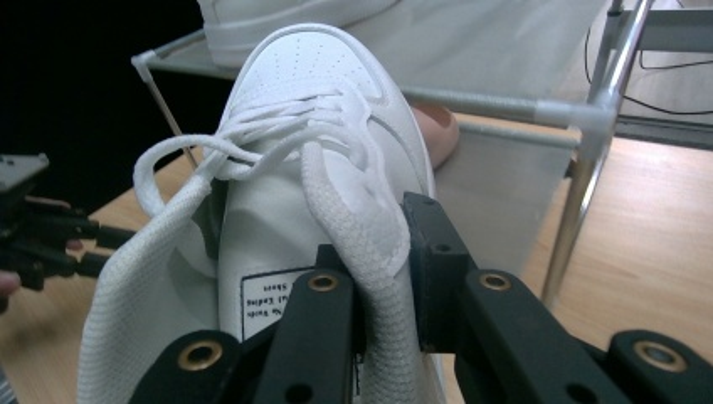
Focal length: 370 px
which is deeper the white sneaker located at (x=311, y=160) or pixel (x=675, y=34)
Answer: Pixel (x=675, y=34) is the farther one.
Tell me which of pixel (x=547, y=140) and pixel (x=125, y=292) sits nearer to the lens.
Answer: Pixel (x=125, y=292) is in front.
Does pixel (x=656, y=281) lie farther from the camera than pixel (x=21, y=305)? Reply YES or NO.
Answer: NO
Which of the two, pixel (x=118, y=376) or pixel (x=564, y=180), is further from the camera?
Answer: Pixel (x=564, y=180) lies farther out.
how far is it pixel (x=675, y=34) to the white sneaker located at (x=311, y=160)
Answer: 73.3 in or so.
